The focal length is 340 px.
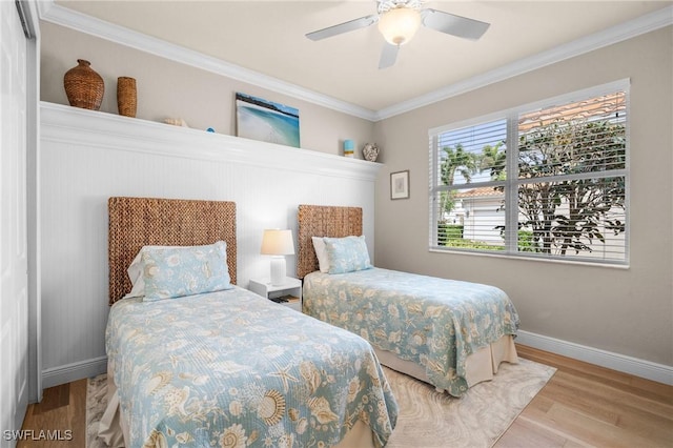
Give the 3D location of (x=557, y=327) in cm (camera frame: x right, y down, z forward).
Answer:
(198, 93, 303)

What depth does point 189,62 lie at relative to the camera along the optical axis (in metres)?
3.04

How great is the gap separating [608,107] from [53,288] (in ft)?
14.7

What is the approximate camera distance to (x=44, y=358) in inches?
93.6

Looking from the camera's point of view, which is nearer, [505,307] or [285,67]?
[505,307]

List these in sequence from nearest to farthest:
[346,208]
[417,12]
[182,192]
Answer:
[417,12] < [182,192] < [346,208]

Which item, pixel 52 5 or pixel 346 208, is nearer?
pixel 52 5

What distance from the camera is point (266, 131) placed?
3.54 m

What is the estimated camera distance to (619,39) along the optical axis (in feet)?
8.71

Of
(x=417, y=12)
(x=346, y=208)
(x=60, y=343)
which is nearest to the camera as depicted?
(x=417, y=12)

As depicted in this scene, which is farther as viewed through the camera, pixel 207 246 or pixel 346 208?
pixel 346 208

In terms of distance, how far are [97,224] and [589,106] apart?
410 cm

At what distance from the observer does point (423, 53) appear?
2.99m

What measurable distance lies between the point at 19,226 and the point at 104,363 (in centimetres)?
131

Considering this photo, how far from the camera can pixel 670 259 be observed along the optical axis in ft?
8.07

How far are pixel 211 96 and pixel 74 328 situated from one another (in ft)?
7.34

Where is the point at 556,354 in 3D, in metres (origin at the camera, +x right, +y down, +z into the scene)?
(1.96, 1.16, 3.01)

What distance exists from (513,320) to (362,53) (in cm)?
263

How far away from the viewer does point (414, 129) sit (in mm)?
4160

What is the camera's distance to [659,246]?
8.20 feet

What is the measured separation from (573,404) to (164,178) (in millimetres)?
3463

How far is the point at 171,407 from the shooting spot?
3.73 ft

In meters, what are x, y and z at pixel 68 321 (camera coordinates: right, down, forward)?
(-1.96, 0.71, 2.47)
